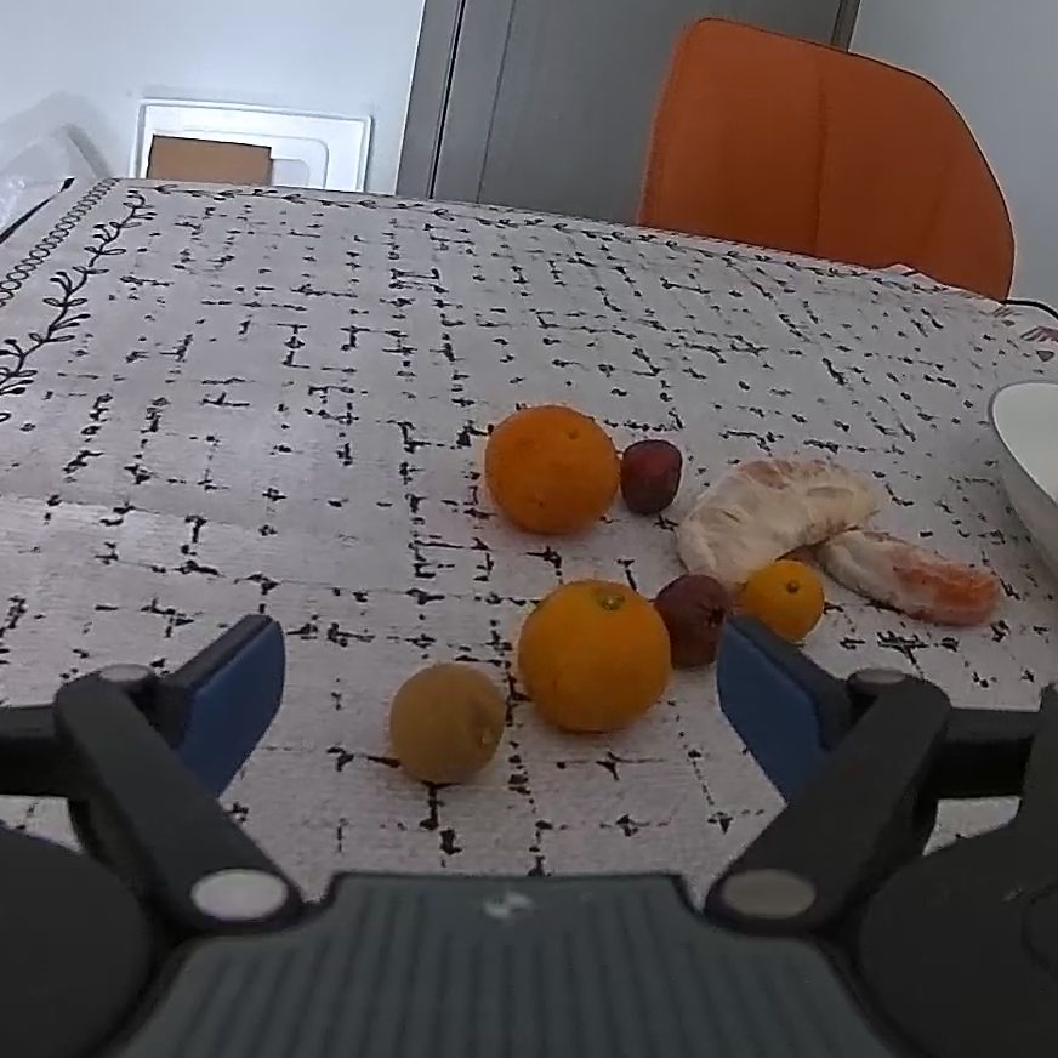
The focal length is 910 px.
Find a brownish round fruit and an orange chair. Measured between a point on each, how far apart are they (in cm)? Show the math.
Brownish round fruit: pixel (449, 723), depth ≈ 19.1 cm
Orange chair: pixel (819, 165), depth ≈ 89.8 cm
Difference across the image ≈ 48.1 cm
Depth difference = 89.8 - 19.1 = 70.7 cm
Total distance = √(difference across the image² + depth difference²) = √(48.1² + 70.7²) = 85.5 cm
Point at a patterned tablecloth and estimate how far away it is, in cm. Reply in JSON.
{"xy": [273, 384], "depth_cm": 33.4}
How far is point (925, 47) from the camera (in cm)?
146.4
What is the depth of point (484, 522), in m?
0.290
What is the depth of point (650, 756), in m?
0.214
